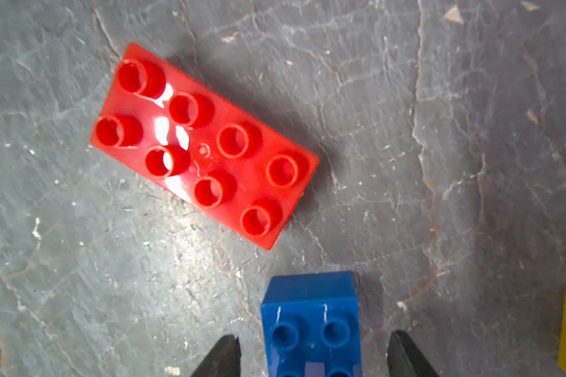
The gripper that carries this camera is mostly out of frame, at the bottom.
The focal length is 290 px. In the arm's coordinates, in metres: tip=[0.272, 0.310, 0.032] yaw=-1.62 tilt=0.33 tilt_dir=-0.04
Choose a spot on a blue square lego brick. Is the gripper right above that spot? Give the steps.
Blue square lego brick: at (308, 308)
Spot straight below the gripper: (314, 361)
Gap right in the picture ≈ -0.003 m
Gap up in the picture ≈ 0.016 m
Picture right, in the arm's axes = (cos(yaw), sin(yaw)) = (cos(-1.62), sin(-1.62)) = (-0.049, -0.999)
Picture up, in the arm's axes = (-sin(yaw), cos(yaw)) = (0.999, -0.049)
Move = gap right × picture right + gap up × picture up = -0.003 × (-0.049, -0.999) + 0.016 × (0.999, -0.049) = (0.016, 0.002) m
Goal = tip + move = (0.272, 0.310) + (0.016, 0.002) = (0.288, 0.312) m
Distance to move = √(0.016² + 0.002²) = 0.016 m
Lined up (within 0.02 m)? 0.016 < 0.02, so yes
